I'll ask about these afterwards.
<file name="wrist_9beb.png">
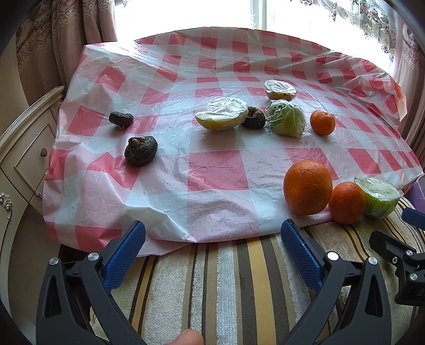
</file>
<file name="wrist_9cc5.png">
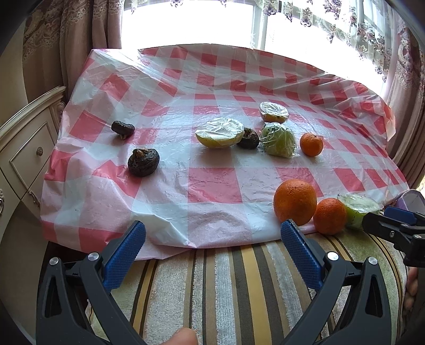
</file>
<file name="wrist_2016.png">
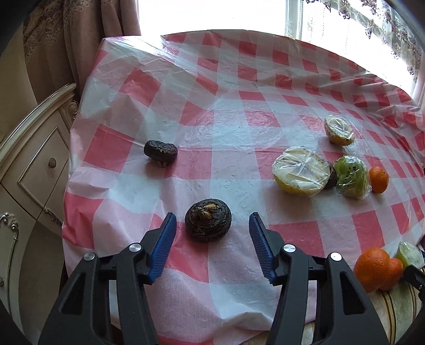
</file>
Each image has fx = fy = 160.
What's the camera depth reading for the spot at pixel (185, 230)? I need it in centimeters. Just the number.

14.1

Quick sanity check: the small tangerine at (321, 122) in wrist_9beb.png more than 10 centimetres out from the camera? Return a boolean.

True

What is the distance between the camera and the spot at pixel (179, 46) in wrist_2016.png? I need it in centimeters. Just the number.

35.3

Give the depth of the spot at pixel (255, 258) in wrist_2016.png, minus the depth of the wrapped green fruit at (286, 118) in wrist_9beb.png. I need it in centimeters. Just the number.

-5.9

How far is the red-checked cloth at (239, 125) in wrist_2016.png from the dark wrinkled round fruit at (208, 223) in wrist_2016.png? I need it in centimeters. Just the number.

18.2

